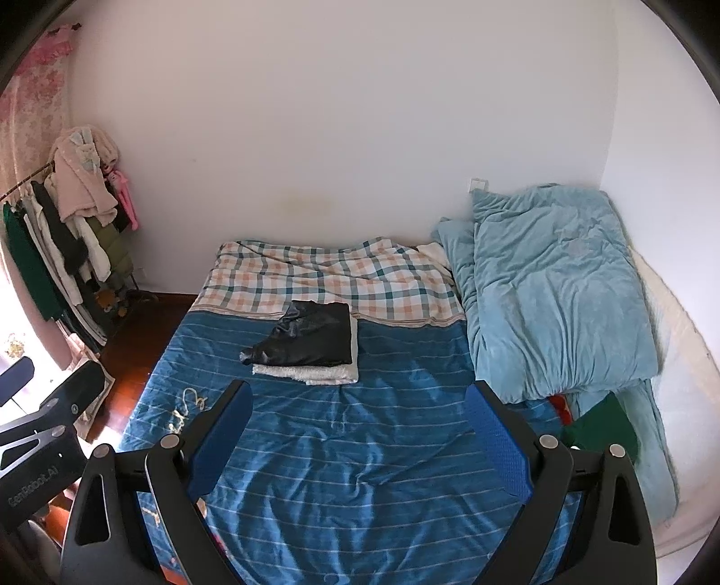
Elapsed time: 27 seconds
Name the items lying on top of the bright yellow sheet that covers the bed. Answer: The sheet covering most of the bed is blue with stripes, not bright yellow, and folded black and white items lie on it.
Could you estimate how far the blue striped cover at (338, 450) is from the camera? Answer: Roughly 26.3 inches
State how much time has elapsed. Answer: 27 seconds
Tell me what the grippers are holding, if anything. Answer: Nothing; they are empty.
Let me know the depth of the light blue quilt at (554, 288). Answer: Roughly 32.4 inches
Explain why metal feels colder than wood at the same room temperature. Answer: Metal conducts heat away from your skin faster than wood does.
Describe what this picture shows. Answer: Robot grippers reach over a bed with folded clothes and piled bedding, next to a rack of hanging clothes in a white-walled room.
